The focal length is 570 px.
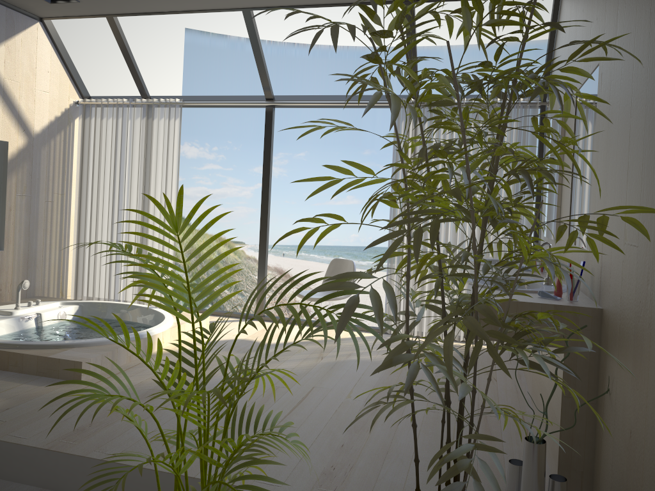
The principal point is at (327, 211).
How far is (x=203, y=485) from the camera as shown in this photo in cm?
146

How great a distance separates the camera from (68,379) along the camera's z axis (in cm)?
341

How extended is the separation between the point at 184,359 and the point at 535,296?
1.59 m

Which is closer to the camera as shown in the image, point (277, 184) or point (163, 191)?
point (163, 191)

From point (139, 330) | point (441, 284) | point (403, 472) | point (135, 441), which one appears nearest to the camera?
point (441, 284)

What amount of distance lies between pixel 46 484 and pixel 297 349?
7.13 ft

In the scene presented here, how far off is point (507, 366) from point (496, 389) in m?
0.60

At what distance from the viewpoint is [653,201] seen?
65.6 inches

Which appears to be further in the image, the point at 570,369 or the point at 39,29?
the point at 39,29

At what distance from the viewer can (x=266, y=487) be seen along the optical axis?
225 cm

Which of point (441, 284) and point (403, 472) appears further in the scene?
point (403, 472)

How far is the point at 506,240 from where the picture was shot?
15.5ft

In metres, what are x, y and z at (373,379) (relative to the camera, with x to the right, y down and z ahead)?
(0.31, 1.11, 3.74)

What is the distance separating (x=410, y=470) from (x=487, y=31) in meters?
1.87

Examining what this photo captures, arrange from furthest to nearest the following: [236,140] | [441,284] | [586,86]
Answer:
[236,140] → [586,86] → [441,284]

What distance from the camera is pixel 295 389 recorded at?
3464 millimetres

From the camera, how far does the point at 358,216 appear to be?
15.6 meters

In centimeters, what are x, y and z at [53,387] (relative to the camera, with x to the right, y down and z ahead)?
(-159, 102, 329)

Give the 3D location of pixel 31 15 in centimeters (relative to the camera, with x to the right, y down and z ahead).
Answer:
(-272, -180, 520)

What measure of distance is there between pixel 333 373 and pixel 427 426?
1.00m

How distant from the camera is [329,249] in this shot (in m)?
15.6

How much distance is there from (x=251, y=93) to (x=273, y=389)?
46.5 feet

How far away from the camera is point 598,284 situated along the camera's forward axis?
7.76 feet
